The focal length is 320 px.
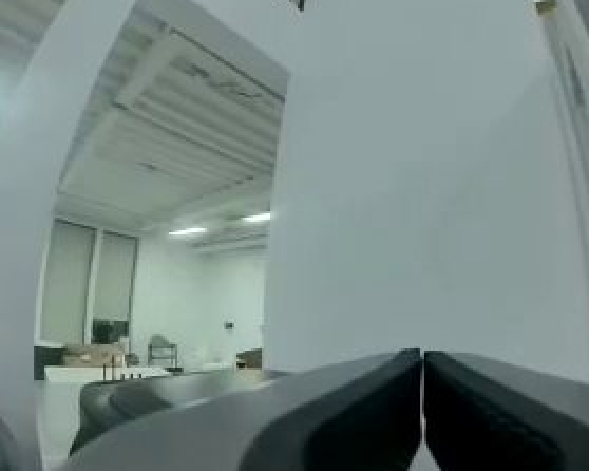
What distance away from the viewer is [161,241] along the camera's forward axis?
239.33 inches

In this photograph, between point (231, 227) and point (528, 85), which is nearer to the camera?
point (528, 85)

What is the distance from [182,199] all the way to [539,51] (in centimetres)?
440.6

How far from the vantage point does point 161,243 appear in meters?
6.079

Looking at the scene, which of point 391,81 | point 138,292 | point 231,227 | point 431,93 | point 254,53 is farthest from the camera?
point 138,292

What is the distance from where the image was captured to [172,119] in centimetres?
247.4

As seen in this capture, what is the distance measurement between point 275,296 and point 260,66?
43.51 inches

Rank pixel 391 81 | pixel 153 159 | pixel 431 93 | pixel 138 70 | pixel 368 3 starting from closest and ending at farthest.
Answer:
pixel 431 93 → pixel 391 81 → pixel 368 3 → pixel 138 70 → pixel 153 159

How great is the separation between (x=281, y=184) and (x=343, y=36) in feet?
2.438

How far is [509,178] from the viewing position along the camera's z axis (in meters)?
0.674

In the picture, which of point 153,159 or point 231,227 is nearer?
point 153,159

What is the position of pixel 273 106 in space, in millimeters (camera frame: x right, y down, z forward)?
(-188, -915, 2274)

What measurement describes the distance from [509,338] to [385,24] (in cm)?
127.7

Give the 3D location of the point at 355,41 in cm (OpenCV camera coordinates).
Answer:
(21.9, -85.5, 124.8)

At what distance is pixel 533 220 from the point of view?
61.6 cm

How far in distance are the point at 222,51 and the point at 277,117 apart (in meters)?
0.967

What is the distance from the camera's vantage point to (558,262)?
558 millimetres

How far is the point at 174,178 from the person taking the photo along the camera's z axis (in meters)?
3.718

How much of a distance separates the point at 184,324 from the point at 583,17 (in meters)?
6.680

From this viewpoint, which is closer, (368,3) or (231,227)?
(368,3)

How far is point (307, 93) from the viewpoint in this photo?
140.6 cm

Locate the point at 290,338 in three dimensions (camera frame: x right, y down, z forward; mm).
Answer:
(-26, 373, 1190)

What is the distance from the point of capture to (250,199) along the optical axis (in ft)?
12.587
